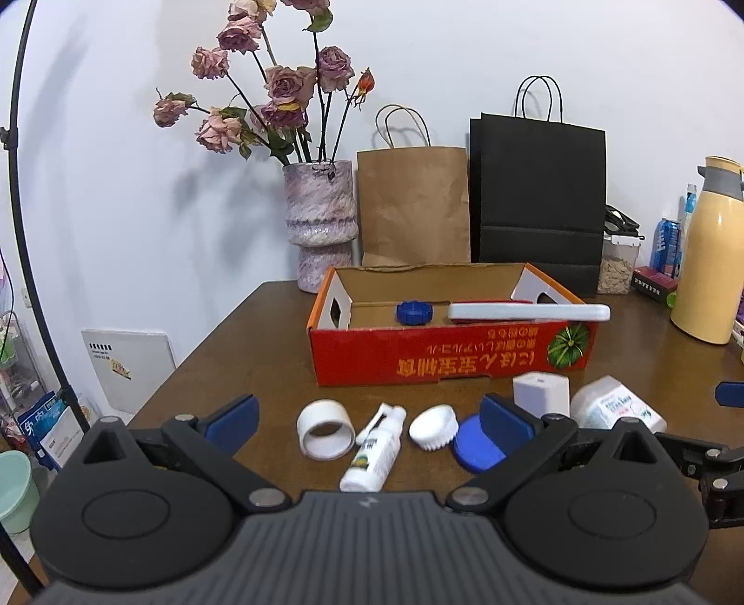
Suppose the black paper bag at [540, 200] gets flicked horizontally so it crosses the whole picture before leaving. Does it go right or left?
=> left
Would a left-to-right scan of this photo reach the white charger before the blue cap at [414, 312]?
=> no
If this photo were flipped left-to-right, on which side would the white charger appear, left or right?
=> left
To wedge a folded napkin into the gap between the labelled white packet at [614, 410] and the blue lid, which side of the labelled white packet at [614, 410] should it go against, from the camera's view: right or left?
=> left
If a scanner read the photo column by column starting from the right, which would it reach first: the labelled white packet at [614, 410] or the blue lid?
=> the labelled white packet
